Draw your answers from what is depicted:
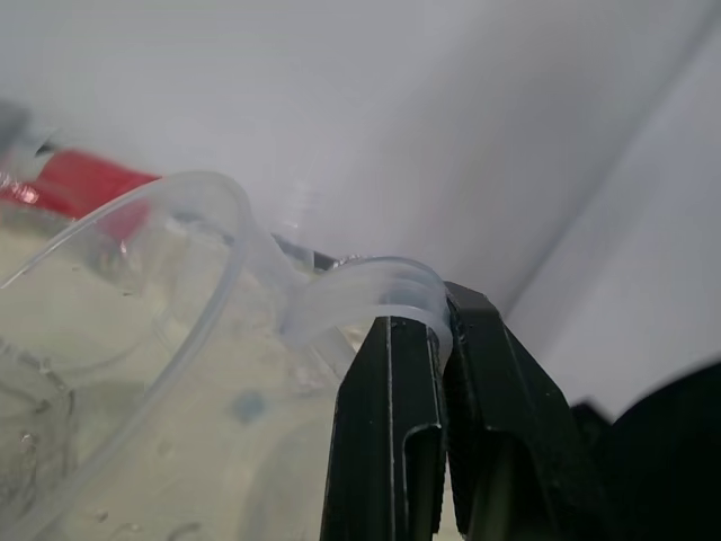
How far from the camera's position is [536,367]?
6.7 cm

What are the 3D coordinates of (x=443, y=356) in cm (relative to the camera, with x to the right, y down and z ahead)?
(1.5, 1.5, 7.7)

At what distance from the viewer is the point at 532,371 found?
0.066 m

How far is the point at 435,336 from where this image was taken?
7.4 cm

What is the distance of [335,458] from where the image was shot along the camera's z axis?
0.064 m

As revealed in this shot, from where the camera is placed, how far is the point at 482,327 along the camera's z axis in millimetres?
76

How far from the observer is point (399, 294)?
0.074 metres

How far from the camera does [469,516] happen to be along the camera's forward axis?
0.067 m

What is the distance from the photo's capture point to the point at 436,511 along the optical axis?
6.6 centimetres

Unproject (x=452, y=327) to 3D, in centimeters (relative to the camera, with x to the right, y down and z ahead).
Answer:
(1.6, 1.0, 7.6)

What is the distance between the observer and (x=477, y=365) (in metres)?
0.067
